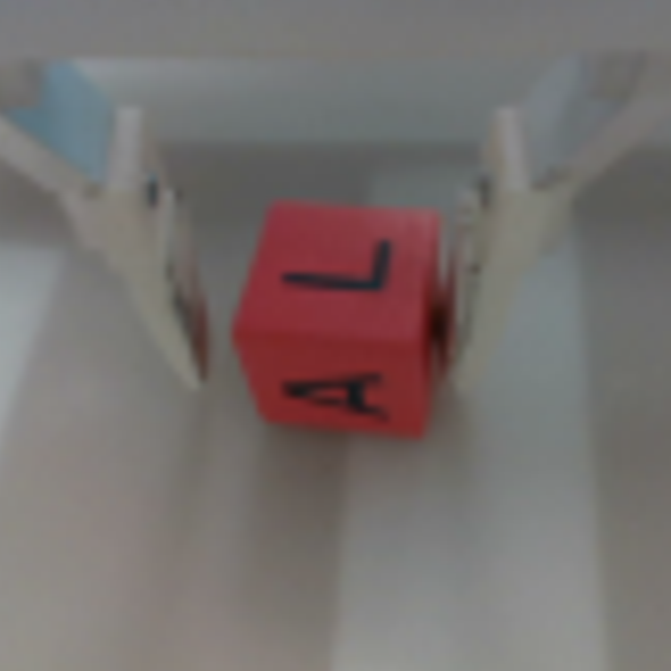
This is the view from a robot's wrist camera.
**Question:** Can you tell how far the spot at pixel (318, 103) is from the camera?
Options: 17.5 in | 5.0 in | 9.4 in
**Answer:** 9.4 in

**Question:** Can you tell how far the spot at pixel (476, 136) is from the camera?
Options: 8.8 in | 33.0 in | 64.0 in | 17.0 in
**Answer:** 8.8 in

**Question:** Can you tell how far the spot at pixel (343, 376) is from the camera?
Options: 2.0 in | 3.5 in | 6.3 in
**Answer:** 6.3 in

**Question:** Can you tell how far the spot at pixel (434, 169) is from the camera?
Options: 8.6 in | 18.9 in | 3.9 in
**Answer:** 8.6 in

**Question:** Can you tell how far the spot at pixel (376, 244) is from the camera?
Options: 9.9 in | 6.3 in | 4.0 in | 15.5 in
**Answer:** 6.3 in

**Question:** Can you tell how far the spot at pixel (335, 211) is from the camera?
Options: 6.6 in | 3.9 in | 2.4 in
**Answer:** 6.6 in

